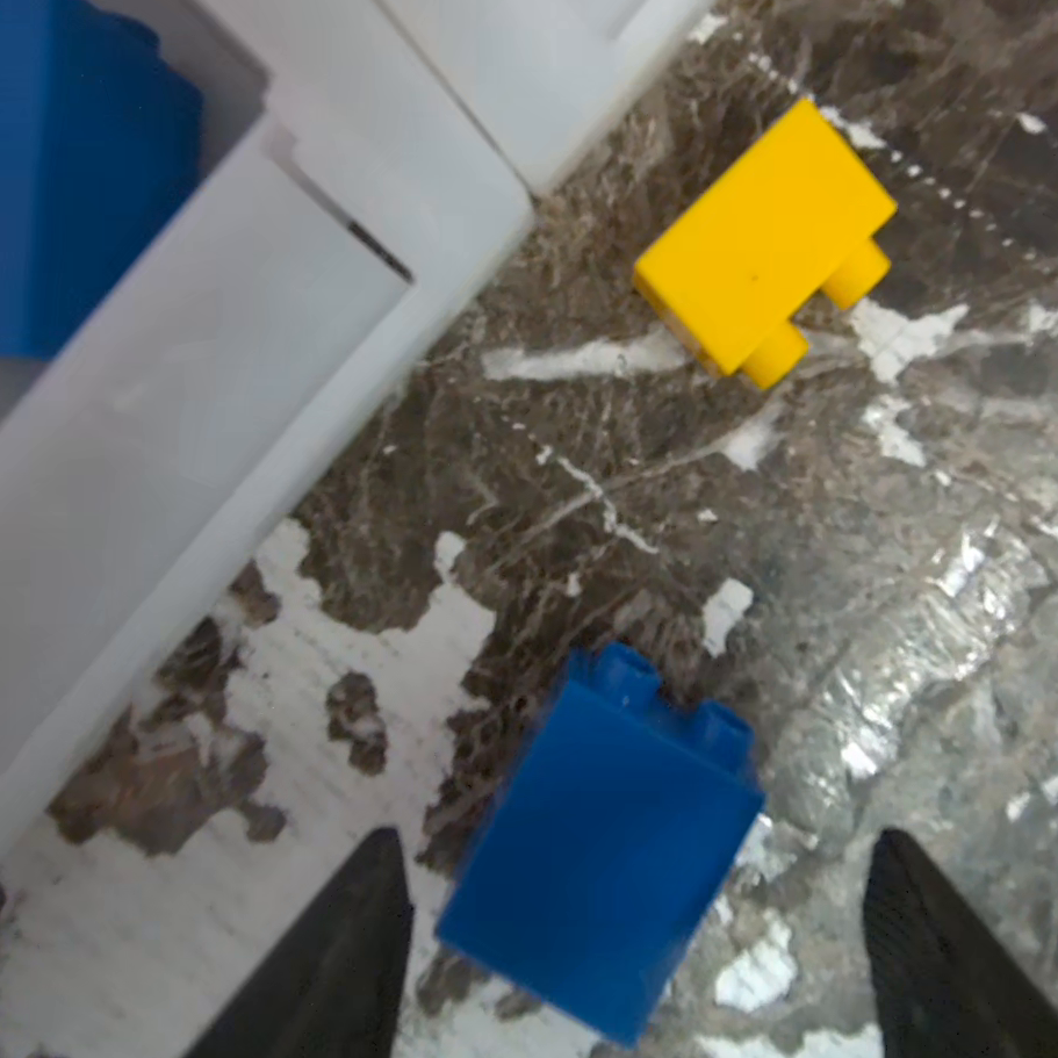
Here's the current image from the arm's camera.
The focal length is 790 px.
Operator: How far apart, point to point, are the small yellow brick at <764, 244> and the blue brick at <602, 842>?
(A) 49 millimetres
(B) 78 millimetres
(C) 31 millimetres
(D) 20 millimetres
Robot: B
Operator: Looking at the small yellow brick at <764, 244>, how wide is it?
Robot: 20 millimetres
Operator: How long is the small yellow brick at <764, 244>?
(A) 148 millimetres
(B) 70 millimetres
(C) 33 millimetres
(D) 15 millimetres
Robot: C
